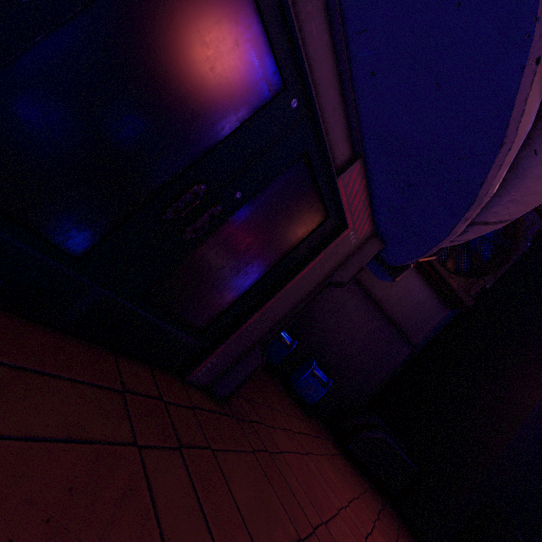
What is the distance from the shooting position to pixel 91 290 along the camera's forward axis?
196 cm

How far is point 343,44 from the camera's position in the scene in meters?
1.97

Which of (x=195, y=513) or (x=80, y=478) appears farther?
(x=195, y=513)

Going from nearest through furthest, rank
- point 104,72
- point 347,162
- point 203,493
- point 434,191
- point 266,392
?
1. point 104,72
2. point 203,493
3. point 434,191
4. point 347,162
5. point 266,392

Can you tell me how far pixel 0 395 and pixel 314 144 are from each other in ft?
8.72

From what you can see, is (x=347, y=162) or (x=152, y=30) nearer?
(x=152, y=30)

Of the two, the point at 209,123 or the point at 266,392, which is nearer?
the point at 209,123

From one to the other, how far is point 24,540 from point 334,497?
15.0 feet

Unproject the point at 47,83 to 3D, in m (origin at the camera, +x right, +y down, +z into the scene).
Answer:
(-1.11, -0.93, 1.34)

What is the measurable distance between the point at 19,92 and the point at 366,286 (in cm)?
936

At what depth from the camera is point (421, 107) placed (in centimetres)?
187

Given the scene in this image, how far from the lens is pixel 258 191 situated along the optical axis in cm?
233

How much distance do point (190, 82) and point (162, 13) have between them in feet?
1.05

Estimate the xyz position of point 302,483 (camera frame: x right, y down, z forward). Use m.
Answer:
(0.42, 2.83, 3.61)

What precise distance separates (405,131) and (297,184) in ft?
3.14

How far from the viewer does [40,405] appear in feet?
4.76

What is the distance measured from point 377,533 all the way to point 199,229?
5994 millimetres

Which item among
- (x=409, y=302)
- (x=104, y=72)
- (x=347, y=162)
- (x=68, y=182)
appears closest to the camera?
(x=104, y=72)

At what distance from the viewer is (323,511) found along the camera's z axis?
347 cm

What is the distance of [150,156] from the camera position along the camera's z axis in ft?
5.78

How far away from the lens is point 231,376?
133 inches

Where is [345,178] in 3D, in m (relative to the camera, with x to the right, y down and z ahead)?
(0.75, -0.93, 2.73)

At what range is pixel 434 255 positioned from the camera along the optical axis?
4.14 metres
